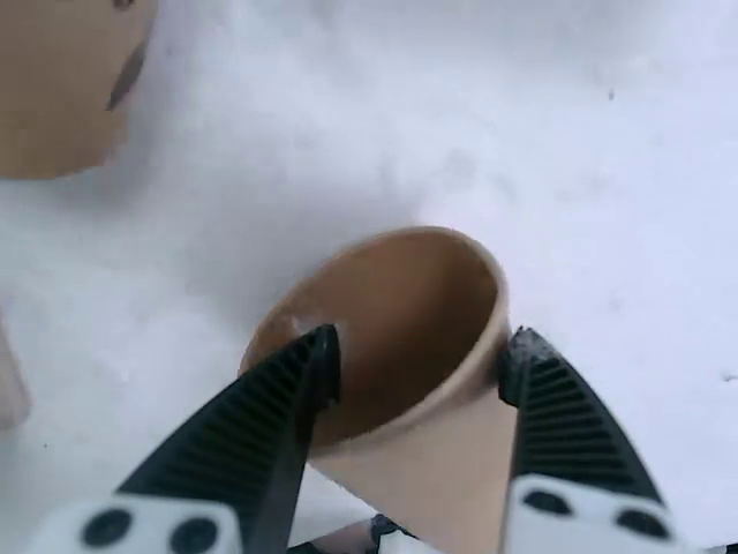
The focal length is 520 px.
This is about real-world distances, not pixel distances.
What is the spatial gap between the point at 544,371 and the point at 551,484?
0.115 ft

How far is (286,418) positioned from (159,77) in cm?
10.2

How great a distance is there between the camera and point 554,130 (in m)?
0.144

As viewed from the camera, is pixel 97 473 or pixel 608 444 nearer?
pixel 608 444

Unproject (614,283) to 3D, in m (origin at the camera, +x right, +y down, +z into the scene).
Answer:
(0.075, 0.002, 0.167)

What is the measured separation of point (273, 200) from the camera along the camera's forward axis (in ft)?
0.525

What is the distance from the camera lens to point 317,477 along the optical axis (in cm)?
22.6

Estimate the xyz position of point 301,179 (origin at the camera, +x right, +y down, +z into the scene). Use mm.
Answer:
(-23, -29, 156)

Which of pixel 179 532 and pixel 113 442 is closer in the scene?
pixel 179 532

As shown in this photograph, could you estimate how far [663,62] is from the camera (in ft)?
0.440

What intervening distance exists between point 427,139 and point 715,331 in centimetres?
11.7

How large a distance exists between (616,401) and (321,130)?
0.143 m

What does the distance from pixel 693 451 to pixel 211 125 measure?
211mm

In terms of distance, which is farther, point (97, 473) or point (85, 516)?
point (97, 473)

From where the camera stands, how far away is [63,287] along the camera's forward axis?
182 millimetres

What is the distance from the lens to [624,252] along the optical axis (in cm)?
16.1

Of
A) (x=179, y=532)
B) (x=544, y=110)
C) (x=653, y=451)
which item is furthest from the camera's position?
(x=653, y=451)

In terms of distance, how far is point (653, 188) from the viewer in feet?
0.495

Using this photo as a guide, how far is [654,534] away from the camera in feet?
0.241

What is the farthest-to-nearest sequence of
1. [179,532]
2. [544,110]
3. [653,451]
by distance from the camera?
[653,451] → [544,110] → [179,532]

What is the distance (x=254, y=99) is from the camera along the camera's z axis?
145 millimetres

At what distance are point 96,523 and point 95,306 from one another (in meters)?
0.130

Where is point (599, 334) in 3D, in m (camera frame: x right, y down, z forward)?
(0.075, 0.019, 0.178)
